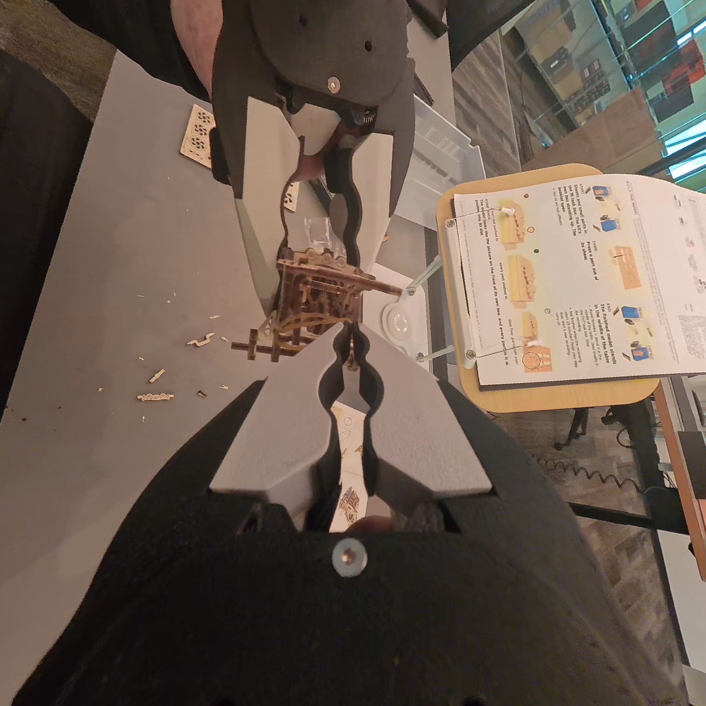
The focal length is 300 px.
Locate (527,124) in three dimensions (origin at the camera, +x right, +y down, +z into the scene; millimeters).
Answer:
(2061, -2710, 3506)

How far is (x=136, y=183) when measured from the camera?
354 millimetres

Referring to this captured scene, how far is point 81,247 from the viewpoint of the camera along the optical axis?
1.018 ft

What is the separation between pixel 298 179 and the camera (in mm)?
203

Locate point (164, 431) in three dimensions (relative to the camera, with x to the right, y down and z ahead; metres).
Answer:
(-0.204, 0.085, 0.320)

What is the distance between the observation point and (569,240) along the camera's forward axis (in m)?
0.404

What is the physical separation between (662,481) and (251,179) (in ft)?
6.050

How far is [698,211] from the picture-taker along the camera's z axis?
0.446m

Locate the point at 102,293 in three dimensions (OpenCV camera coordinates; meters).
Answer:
(-0.265, -0.062, 0.313)

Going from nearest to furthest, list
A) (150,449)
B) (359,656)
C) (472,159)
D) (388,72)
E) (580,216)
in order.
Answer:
(359,656) < (388,72) < (150,449) < (580,216) < (472,159)

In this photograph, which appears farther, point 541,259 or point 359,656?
point 541,259

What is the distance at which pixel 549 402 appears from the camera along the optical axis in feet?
1.237

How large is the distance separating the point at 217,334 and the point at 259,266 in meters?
0.247

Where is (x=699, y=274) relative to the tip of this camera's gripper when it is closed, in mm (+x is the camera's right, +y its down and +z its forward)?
(480, -94, 258)

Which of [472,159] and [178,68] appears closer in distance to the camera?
[178,68]

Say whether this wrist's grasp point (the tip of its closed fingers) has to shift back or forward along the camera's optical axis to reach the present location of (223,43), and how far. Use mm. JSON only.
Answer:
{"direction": "back", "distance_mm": 35}

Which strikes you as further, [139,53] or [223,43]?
[139,53]

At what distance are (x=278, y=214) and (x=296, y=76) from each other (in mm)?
56

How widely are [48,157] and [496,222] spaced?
540mm

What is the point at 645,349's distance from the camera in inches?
14.46

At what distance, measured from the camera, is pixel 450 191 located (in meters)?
0.448

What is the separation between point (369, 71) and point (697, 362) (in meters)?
0.503

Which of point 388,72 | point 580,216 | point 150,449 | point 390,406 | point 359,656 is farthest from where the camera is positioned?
point 580,216

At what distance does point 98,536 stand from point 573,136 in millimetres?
4045

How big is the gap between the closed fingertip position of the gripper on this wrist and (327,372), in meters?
0.058

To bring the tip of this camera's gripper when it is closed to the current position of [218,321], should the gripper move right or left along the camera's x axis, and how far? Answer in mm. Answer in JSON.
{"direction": "left", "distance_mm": 171}

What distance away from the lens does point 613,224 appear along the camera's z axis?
402mm
